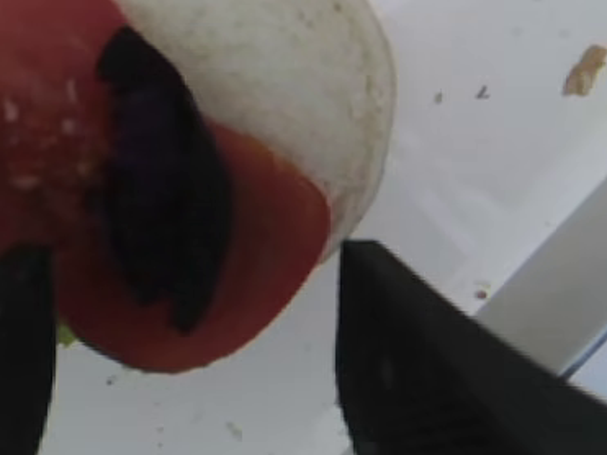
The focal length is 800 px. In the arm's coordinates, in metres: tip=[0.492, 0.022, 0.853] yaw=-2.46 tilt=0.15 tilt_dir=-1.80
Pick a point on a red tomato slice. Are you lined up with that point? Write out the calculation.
Red tomato slice: pixel (4, 136)
Going straight down, the gripper lands at: (183, 243)
Error right in the image: about -0.031 m
Error up in the image: about 0.017 m
Image right, in the arm's axes = (cos(yaw), sin(yaw)) = (cos(-2.46), sin(-2.46)) = (-0.777, -0.630)
Image up, in the arm's axes = (-sin(yaw), cos(yaw)) = (0.630, -0.777)
Move = error right * image right + error up * image up = -0.031 * (-0.777, -0.630) + 0.017 * (0.630, -0.777) = (0.035, 0.006) m
New position = tip + move = (0.492, 0.022) + (0.035, 0.006) = (0.527, 0.028) m
Distance to move = sqrt(0.035^2 + 0.006^2) = 0.036 m
Lined up (within 0.02 m)? 0.036 >= 0.02, so no
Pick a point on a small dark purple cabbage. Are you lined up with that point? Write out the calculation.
Small dark purple cabbage: pixel (166, 184)
Going straight down, the gripper lands at: (183, 243)
Error right in the image: about -0.003 m
Error up in the image: about 0.011 m
Image right, in the arm's axes = (cos(yaw), sin(yaw)) = (cos(-2.46), sin(-2.46)) = (-0.777, -0.630)
Image up, in the arm's axes = (-sin(yaw), cos(yaw)) = (0.630, -0.777)
Move = error right * image right + error up * image up = -0.003 * (-0.777, -0.630) + 0.011 * (0.630, -0.777) = (0.009, -0.007) m
New position = tip + move = (0.492, 0.022) + (0.009, -0.007) = (0.501, 0.015) m
Distance to move = sqrt(0.009^2 + (-0.007)^2) = 0.011 m
Lined up (within 0.02 m)? 0.011 < 0.02, so yes
